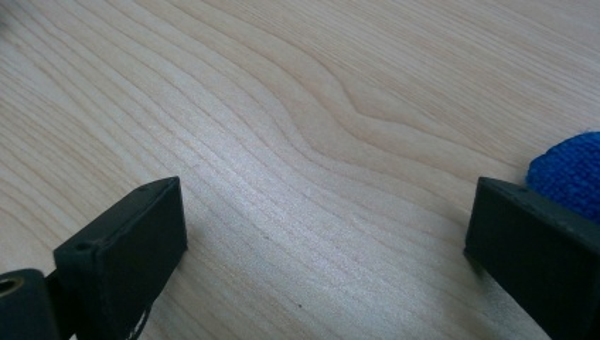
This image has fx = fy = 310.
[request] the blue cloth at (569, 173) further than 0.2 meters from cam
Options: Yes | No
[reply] No
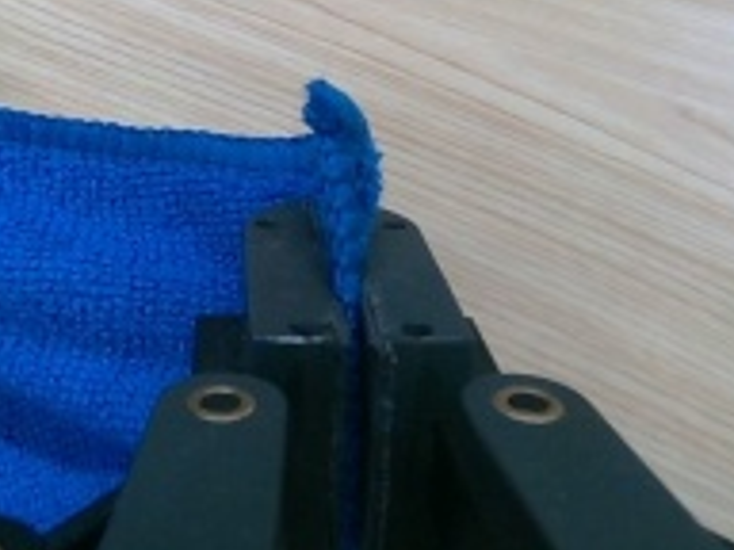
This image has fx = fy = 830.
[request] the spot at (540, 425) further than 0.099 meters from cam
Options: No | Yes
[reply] No
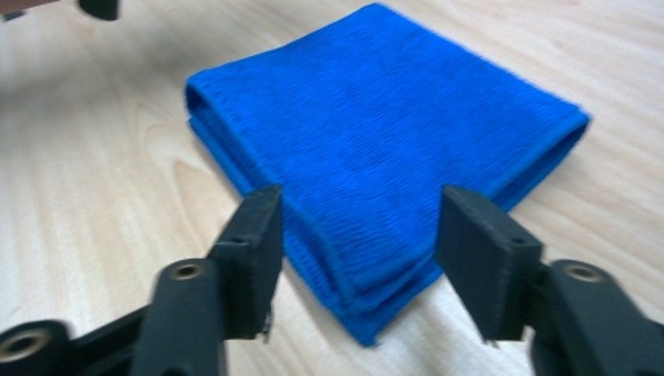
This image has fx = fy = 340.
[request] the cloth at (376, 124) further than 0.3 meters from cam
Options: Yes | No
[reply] No
